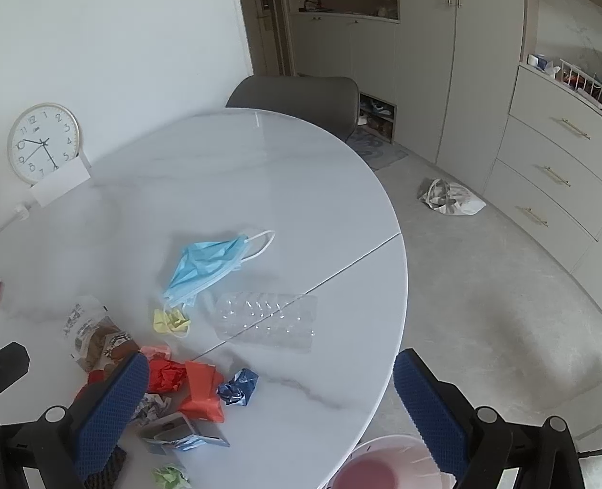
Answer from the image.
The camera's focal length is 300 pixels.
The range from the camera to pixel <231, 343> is 36.1 centimeters.
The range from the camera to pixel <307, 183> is 57.8 centimeters.
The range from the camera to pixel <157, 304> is 40.5 centimeters.
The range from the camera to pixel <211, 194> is 57.6 centimeters.
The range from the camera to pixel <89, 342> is 33.7 centimeters.
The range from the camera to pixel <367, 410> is 29.6 centimeters.
